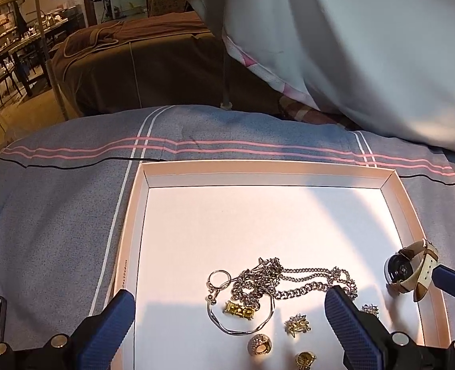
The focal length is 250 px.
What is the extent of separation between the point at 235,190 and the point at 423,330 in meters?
0.266

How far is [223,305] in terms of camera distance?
18.6 centimetres

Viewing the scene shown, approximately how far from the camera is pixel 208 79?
0.939 meters

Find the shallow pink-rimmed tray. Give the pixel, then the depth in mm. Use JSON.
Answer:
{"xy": [133, 231], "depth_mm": 203}

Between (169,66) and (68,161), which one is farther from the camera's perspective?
(169,66)

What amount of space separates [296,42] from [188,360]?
45.8 centimetres

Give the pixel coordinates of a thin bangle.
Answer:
(243, 321)

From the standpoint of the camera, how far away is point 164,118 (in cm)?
32.7

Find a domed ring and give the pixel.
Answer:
(259, 345)

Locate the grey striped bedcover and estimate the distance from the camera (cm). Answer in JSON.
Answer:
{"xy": [43, 207], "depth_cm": 24.6}

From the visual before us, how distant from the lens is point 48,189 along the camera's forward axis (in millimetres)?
264

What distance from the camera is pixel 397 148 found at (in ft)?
1.060

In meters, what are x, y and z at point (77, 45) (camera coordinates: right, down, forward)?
(-0.644, -0.637, 0.796)

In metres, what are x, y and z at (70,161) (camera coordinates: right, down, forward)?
(-0.223, -0.042, 0.298)

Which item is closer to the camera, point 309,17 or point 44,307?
point 44,307

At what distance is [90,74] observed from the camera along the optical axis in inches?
32.15

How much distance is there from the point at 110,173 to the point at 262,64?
293mm

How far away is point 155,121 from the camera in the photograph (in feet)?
1.055

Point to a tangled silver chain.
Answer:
(294, 283)

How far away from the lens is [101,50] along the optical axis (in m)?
0.785

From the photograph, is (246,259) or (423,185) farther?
(423,185)

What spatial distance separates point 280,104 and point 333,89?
16.9 centimetres
